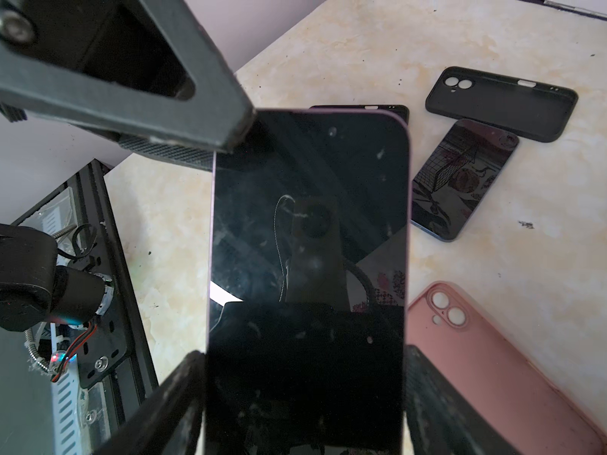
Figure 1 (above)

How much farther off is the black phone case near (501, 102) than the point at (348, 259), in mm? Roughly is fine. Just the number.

224

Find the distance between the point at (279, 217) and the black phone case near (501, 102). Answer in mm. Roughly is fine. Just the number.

367

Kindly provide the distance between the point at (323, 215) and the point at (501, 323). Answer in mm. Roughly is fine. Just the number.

237

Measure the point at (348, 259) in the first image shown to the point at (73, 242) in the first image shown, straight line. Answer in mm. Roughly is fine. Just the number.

479

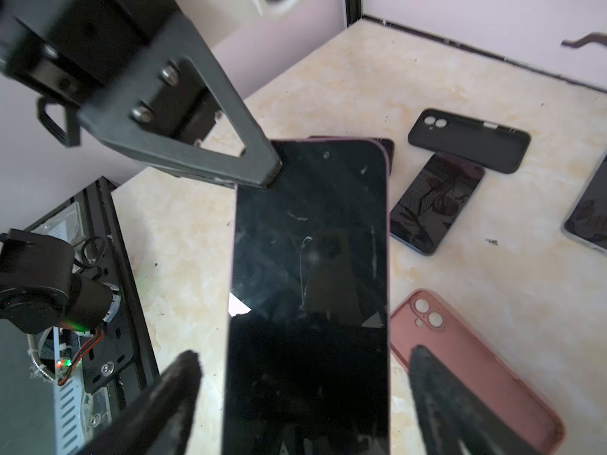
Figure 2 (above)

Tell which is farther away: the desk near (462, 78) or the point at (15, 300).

desk near (462, 78)

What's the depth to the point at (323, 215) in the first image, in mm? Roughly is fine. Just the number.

89

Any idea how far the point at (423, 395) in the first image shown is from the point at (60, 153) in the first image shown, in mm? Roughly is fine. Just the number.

687

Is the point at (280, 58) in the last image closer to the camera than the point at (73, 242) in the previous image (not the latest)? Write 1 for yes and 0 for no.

0

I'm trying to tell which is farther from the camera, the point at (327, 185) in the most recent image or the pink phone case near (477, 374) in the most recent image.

pink phone case near (477, 374) in the most recent image

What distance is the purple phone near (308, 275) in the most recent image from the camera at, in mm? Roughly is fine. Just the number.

109

